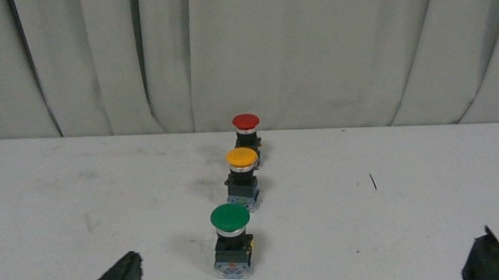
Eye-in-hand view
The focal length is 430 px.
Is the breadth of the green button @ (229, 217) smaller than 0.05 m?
yes
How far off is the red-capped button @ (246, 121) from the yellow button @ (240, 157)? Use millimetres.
approx. 94 mm
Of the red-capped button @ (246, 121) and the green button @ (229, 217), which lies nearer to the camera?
the green button
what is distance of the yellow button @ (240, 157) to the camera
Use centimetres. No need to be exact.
approx. 50 cm
